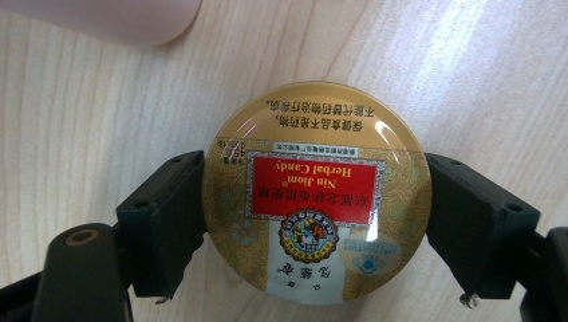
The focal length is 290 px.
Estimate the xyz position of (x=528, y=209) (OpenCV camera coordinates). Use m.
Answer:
(0.053, 0.011, 0.063)

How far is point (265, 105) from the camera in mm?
80

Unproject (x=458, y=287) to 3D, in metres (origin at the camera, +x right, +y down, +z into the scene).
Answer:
(0.069, 0.050, 0.114)

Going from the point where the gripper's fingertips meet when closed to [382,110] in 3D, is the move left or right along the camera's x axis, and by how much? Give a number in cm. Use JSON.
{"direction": "right", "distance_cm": 1.7}

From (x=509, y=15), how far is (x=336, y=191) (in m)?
0.083

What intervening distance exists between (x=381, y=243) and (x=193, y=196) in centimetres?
5.6

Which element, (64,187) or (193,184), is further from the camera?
(64,187)

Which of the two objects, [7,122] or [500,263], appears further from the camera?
[7,122]

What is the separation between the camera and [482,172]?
105 mm

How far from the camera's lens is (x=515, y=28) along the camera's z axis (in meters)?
0.096

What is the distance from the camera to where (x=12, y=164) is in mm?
124

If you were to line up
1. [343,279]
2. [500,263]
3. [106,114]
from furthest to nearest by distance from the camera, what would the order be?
[106,114]
[343,279]
[500,263]

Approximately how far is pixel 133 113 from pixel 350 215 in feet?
0.298

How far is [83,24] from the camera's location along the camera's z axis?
0.253 ft

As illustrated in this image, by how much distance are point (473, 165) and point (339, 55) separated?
6.3 cm

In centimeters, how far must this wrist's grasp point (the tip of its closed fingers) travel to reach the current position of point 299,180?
3.2

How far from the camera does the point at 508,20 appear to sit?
0.096 metres

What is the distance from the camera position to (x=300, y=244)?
8.5cm

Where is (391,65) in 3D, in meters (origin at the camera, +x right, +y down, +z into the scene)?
(0.038, -0.034, 0.102)

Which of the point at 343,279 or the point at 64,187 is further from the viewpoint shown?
the point at 64,187

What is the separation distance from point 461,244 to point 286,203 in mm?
47

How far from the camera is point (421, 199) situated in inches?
3.24

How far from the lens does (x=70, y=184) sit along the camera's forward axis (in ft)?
0.402

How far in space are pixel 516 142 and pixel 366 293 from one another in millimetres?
76

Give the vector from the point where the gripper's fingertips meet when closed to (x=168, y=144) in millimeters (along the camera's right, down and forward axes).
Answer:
(-55, -14, 1)

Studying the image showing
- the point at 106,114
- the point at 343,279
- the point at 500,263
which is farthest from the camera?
the point at 106,114

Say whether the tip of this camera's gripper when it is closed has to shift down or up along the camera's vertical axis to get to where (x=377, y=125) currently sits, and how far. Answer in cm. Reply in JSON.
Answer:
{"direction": "up", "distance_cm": 1.7}
